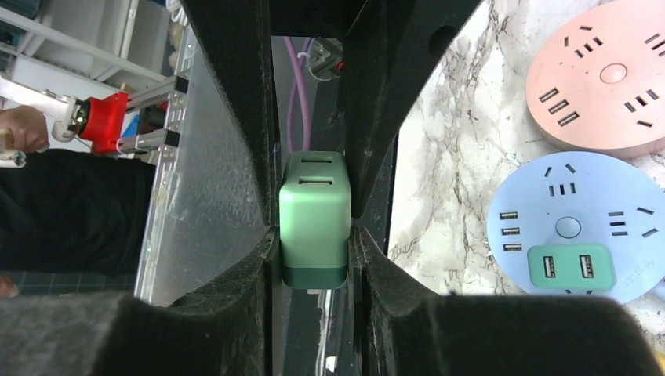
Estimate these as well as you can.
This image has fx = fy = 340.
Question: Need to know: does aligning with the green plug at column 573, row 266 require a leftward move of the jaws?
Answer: no

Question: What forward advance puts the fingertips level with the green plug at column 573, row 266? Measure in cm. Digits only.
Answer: 0.5

